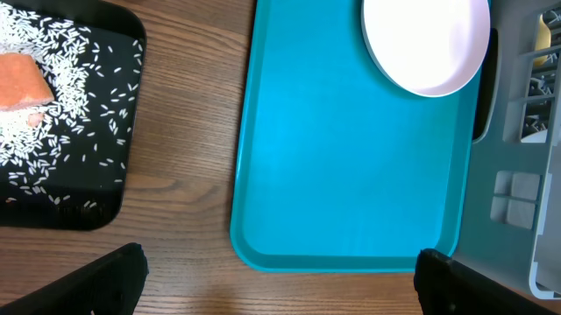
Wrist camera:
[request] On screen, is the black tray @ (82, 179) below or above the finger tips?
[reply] Above.
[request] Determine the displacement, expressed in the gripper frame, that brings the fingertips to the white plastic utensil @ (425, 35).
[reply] Right by 0.182 m, up by 0.055 m, forward by 0.320 m.
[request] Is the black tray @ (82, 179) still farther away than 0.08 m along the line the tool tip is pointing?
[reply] Yes.
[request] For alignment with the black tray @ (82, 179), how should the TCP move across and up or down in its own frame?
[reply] Left by 0.183 m, down by 0.060 m.
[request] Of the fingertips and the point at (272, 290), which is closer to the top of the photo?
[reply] The fingertips.
